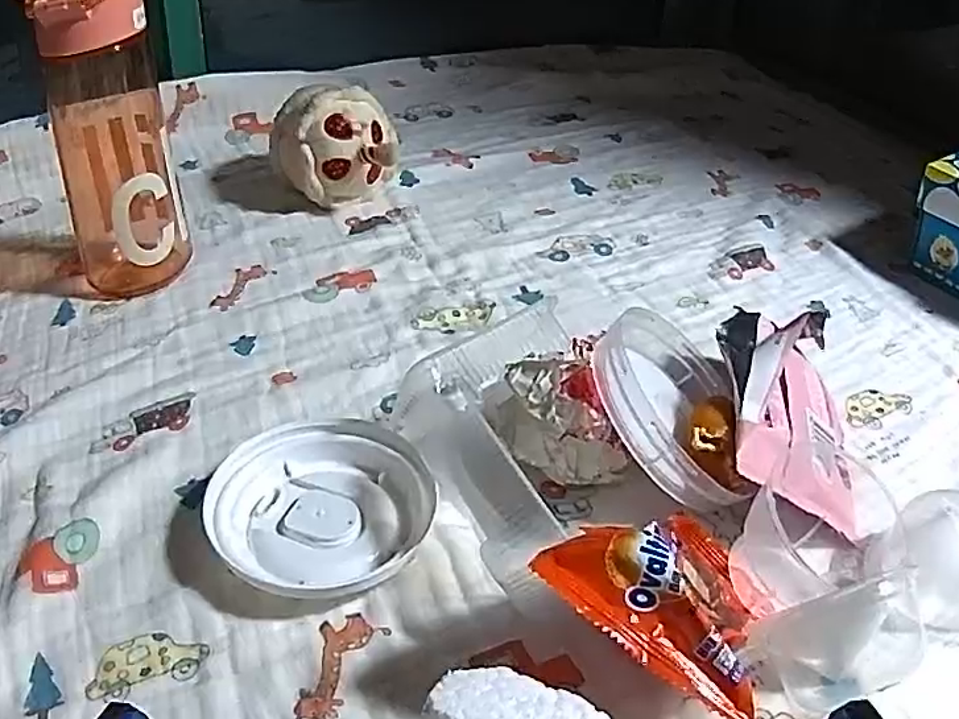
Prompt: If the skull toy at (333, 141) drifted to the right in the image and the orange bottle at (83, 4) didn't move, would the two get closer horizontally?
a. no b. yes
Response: a. no

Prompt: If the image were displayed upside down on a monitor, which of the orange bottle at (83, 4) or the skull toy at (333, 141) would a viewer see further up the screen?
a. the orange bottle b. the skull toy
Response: b. the skull toy

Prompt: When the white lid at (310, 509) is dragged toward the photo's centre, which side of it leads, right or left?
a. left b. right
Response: b. right

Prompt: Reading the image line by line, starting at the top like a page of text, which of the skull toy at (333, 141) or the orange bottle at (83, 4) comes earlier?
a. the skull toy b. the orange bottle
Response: b. the orange bottle

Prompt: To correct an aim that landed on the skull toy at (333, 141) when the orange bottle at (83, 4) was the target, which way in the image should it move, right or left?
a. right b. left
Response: b. left

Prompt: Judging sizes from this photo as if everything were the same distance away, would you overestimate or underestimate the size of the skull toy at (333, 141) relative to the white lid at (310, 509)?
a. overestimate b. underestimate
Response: b. underestimate

